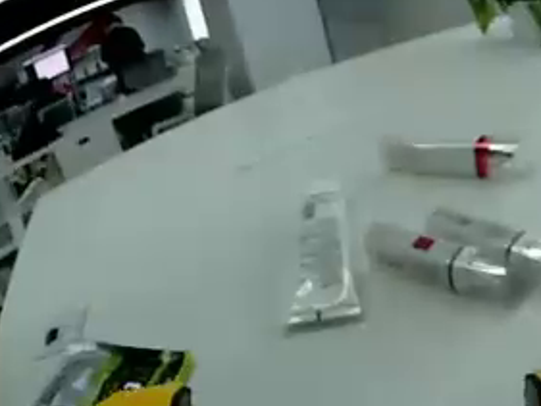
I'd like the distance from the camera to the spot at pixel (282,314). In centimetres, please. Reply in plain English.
The distance between the lens and the spot at pixel (282,314) is 31.0 centimeters.

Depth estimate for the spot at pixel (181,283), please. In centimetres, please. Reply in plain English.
The scene depth at the spot at pixel (181,283) is 39.6 centimeters.

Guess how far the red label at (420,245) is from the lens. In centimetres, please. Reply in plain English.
The camera sees the red label at (420,245) at a depth of 27.9 centimeters.

